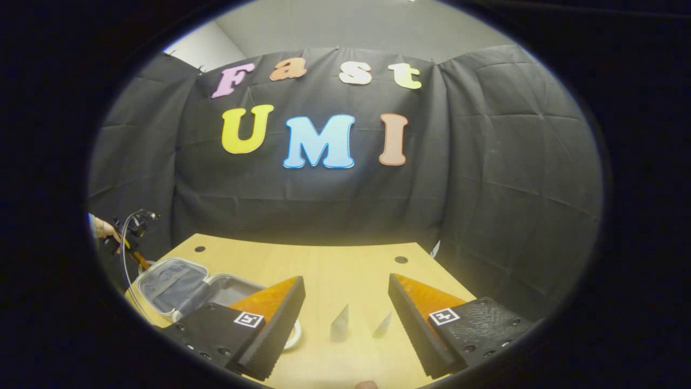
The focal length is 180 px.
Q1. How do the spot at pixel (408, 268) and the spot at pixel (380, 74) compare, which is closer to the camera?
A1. The spot at pixel (408, 268)

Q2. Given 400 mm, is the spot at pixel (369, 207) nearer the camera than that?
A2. No

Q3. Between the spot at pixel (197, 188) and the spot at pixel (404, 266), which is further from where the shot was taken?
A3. The spot at pixel (197, 188)

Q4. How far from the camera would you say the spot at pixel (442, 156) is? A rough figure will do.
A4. ~823 mm

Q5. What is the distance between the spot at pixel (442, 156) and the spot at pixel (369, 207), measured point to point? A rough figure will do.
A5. ~523 mm

